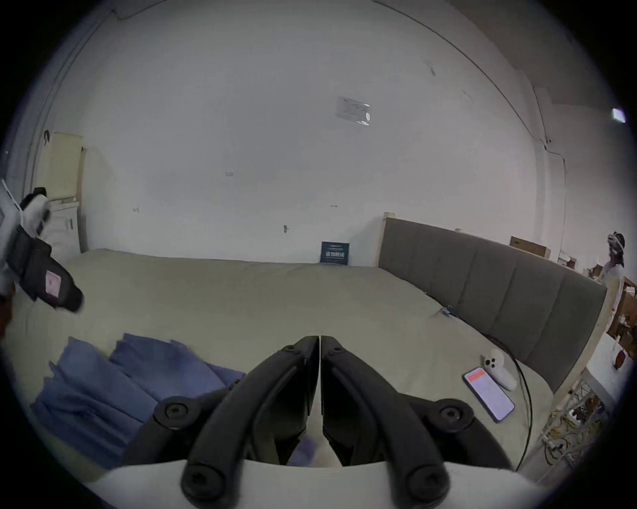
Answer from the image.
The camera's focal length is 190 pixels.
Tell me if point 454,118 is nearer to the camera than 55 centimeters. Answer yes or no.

no

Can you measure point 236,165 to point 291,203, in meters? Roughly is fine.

approx. 0.38 meters

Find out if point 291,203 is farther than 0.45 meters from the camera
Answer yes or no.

yes

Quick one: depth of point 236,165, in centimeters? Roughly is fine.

approx. 88 centimeters

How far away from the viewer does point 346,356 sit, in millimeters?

approx. 80 millimeters

